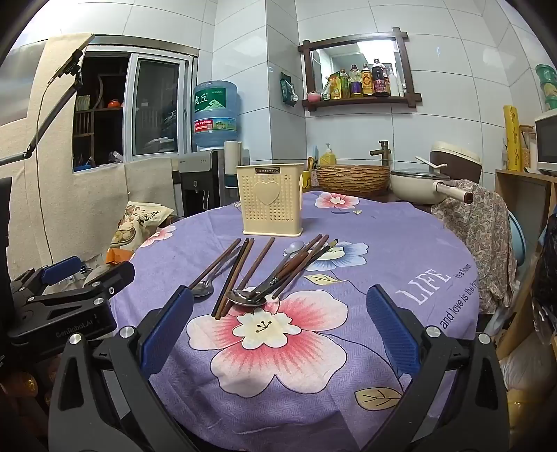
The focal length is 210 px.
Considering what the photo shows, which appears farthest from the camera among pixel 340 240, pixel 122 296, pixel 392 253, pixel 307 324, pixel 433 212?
pixel 433 212

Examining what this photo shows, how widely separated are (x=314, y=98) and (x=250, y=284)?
1273mm

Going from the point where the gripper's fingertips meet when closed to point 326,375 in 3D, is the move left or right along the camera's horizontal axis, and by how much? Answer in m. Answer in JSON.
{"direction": "right", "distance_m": 0.037}

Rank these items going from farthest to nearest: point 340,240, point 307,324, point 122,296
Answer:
1. point 340,240
2. point 122,296
3. point 307,324

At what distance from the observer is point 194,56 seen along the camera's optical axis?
1048 millimetres

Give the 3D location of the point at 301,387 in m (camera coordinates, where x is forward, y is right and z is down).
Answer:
(0.129, 0.018, 0.126)

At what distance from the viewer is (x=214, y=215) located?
0.659 m

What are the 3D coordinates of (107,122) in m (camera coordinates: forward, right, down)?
(0.864, -1.018, -0.608)

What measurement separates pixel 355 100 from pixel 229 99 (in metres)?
0.731

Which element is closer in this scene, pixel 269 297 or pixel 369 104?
pixel 269 297

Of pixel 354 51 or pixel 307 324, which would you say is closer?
pixel 307 324

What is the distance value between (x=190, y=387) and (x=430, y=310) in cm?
24.9

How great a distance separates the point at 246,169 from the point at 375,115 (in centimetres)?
106.3

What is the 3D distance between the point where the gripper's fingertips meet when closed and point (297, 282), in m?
0.158

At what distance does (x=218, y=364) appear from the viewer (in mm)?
152

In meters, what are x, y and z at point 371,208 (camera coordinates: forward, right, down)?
(0.635, 0.294, -0.051)

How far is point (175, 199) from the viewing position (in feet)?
3.884

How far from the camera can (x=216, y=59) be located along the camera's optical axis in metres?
1.145

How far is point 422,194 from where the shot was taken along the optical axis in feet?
2.242

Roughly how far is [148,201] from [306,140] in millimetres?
1075

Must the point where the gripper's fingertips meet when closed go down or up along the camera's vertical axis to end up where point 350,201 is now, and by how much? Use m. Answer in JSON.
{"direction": "up", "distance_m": 0.119}

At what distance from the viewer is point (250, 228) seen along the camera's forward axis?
48.4 centimetres

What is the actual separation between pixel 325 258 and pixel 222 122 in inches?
38.36

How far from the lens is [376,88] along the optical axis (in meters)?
0.924

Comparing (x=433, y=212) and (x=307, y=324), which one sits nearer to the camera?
(x=307, y=324)

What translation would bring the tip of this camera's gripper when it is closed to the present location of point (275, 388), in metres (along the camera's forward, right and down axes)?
(0.001, -0.004, 0.091)

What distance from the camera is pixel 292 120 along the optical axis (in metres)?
1.226
